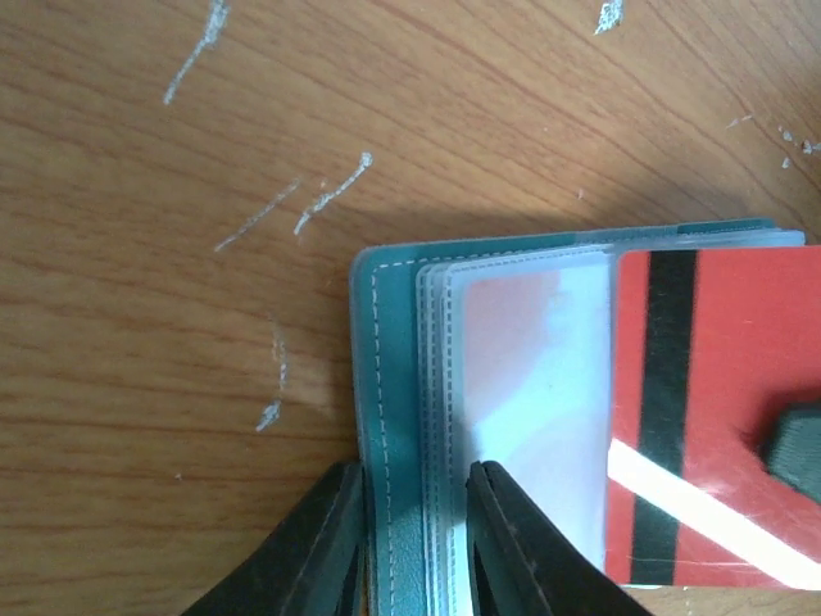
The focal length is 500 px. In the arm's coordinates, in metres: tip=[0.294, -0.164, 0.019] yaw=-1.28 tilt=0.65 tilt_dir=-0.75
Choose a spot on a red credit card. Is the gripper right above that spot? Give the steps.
Red credit card: pixel (720, 326)
Spot straight below the gripper: (413, 493)
Gap right in the picture ~ 0.069 m
Gap up in the picture ~ 0.027 m
Picture right, in the arm's axes = (cos(yaw), sin(yaw)) = (cos(-1.28), sin(-1.28)) = (0.287, -0.958)
Picture up, in the arm's axes = (-sin(yaw), cos(yaw)) = (0.958, 0.287)
Move = gap right * picture right + gap up * picture up = 0.069 * (0.287, -0.958) + 0.027 * (0.958, 0.287) = (0.046, -0.058) m
Goal = tip + move = (0.294, -0.164) + (0.046, -0.058) = (0.340, -0.222) m
Distance to move = sqrt(0.046**2 + (-0.058)**2) = 0.074 m
Lined up (within 0.02 m)? 0.074 >= 0.02, so no
